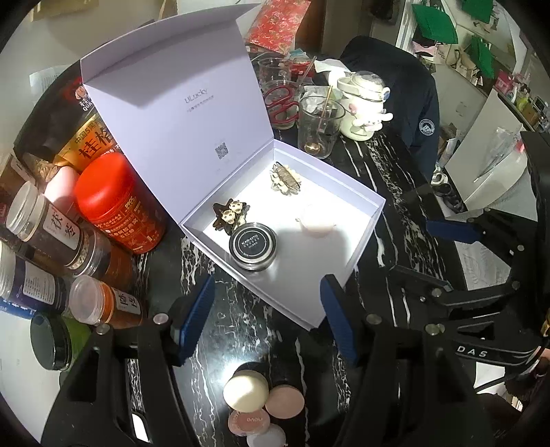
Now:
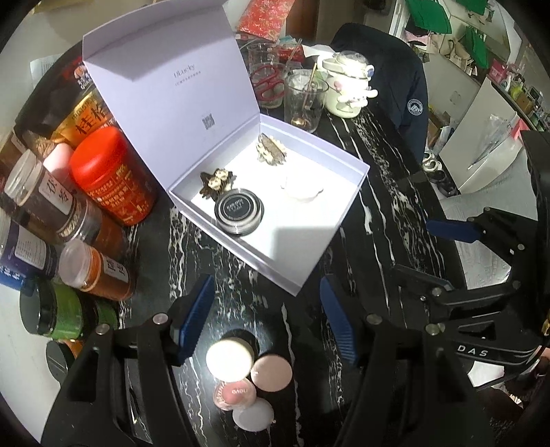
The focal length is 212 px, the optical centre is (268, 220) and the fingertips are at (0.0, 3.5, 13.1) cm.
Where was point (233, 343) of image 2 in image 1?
[248, 376]
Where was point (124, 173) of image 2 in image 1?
[133, 205]
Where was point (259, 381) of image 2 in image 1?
[272, 409]
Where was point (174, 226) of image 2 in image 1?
[186, 257]
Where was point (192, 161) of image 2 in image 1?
[205, 193]
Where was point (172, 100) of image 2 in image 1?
[183, 128]
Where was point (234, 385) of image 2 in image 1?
[249, 414]
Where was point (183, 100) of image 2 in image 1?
[195, 128]
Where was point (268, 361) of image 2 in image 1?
[281, 391]
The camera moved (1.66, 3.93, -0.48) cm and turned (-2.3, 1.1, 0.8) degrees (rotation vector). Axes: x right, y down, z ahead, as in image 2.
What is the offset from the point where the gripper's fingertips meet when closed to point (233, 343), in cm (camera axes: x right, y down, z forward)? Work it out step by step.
In image 1: (248, 376)
Lens distortion: too large to triangulate
Depth by eye ≈ 20.4 cm
Right of the camera ≈ -3.9 cm
Down from the camera ≈ 13.7 cm
Offset = (right, down, depth) - fingertips = (-3.9, 13.7, 20.4) - (0.0, 3.5, 13.1) = (-3.9, 10.2, 7.3) cm
Between the fingers? no
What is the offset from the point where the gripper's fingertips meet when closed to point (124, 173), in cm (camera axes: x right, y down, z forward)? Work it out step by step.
In image 1: (133, 205)
Lens distortion: too large to triangulate
Depth by eye ≈ 24.1 cm
Right of the camera ≈ -20.1 cm
Down from the camera ≈ -6.5 cm
Offset = (right, down, depth) - fingertips = (-20.1, -6.5, 24.1) - (0.0, 3.5, 13.1) = (-20.1, -10.0, 11.0) cm
Between the fingers? no
